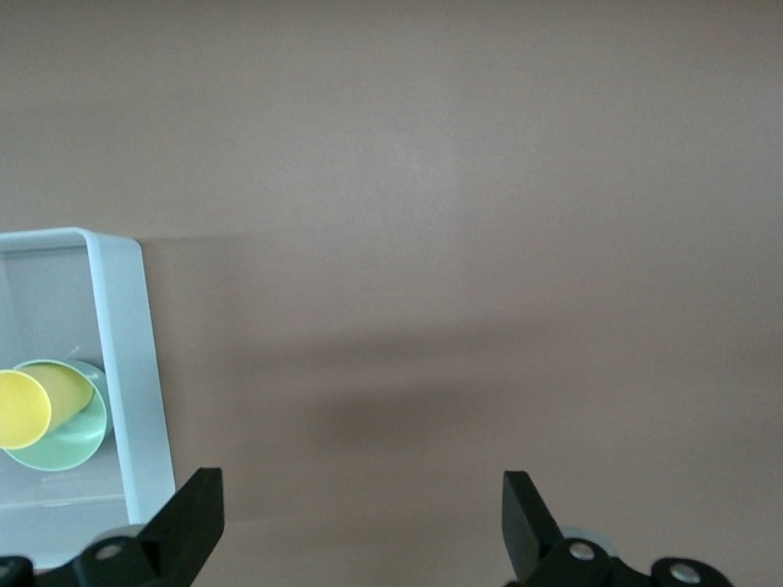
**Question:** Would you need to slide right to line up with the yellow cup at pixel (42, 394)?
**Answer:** No.

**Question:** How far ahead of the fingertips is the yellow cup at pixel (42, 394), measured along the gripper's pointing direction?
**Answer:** 27.9 centimetres.

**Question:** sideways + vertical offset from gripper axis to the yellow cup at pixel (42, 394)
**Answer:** Left 32.7 centimetres and down 5.4 centimetres.

